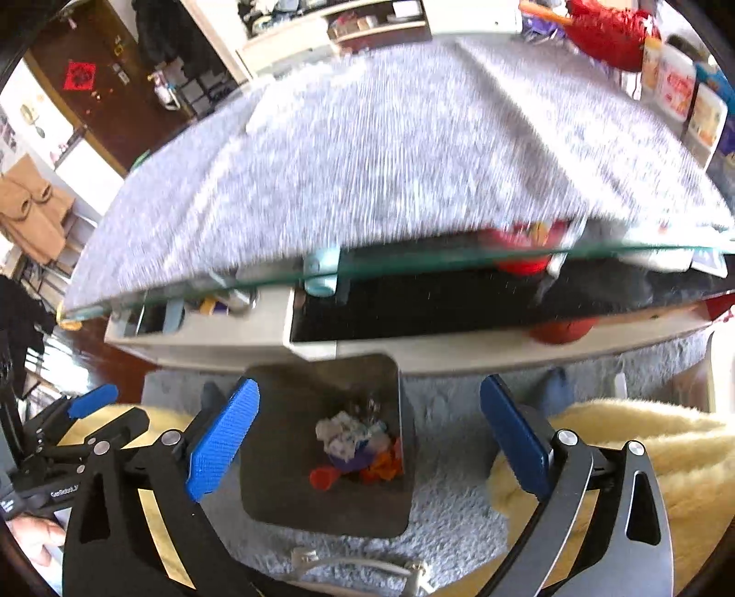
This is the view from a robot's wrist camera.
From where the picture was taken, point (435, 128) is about 17.7 centimetres away.
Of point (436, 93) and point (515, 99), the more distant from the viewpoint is point (436, 93).
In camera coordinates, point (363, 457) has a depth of 41.8 centimetres.
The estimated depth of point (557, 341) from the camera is 33.3 centimetres.
